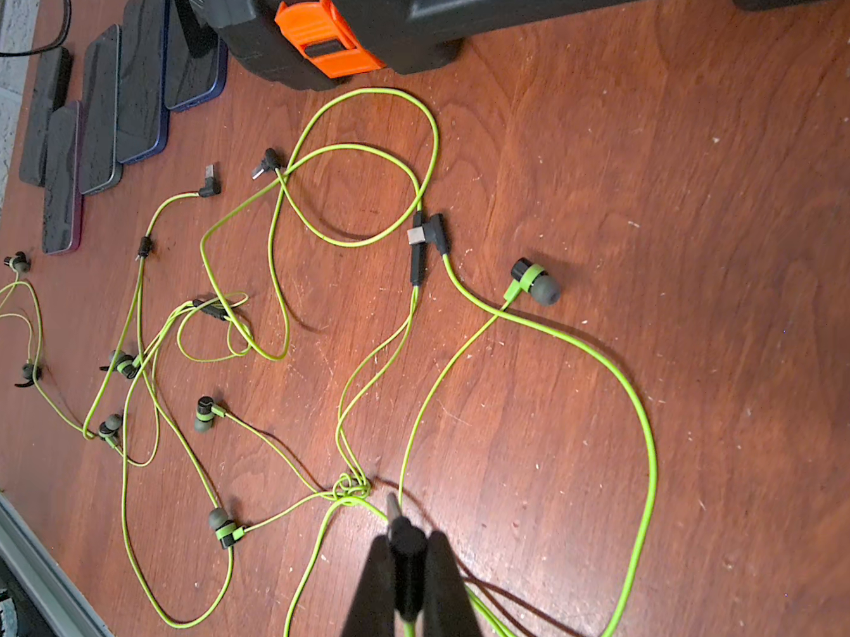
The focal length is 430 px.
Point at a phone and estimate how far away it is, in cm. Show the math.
Pixel: (101, 61)
Opposite edges: (99, 36), (99, 191)
Size in pixels = 191 - 36 = 155 px
Physical size ≈ 14.8 cm
Depth = focal length * physical size / size in pixels = 430 * 14.8 / 155 = 41.1 cm
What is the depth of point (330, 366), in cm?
24.8
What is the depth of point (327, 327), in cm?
25.1
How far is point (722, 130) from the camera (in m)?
0.161
